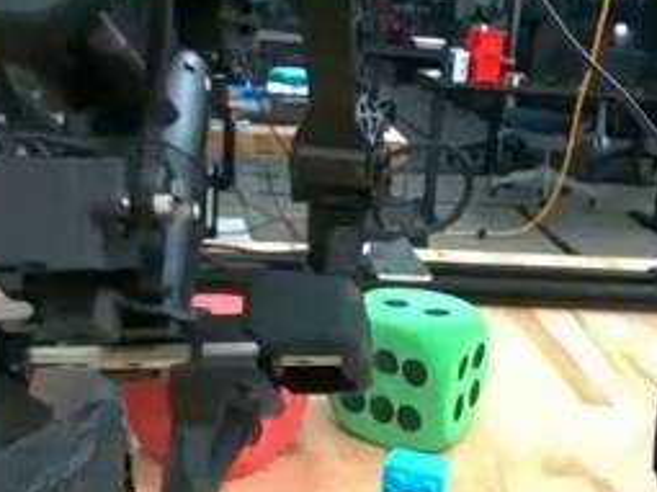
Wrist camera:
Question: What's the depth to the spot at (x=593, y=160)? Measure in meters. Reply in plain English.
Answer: The camera sees the spot at (x=593, y=160) at a depth of 4.62 m.

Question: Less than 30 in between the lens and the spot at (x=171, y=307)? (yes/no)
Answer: yes

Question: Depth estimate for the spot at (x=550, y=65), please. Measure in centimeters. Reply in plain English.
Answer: The distance from the camera to the spot at (x=550, y=65) is 386 cm.

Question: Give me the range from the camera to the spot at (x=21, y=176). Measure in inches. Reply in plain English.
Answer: The range from the camera to the spot at (x=21, y=176) is 9 in.

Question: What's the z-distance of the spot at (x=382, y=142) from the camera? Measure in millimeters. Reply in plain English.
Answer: From the lens, the spot at (x=382, y=142) is about 741 mm away.

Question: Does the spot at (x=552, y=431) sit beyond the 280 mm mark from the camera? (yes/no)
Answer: yes

